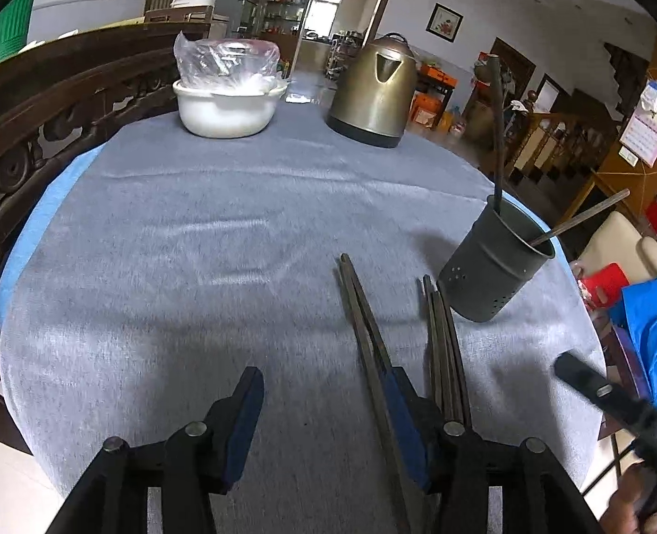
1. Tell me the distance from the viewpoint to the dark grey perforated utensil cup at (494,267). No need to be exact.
221 millimeters
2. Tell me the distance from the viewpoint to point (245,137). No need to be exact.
404 millimeters
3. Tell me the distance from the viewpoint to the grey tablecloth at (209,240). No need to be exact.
231 millimeters
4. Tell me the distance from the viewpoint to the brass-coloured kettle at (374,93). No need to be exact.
486 millimeters
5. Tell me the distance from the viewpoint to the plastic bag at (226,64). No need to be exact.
322 millimeters
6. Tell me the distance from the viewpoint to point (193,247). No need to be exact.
222 millimeters
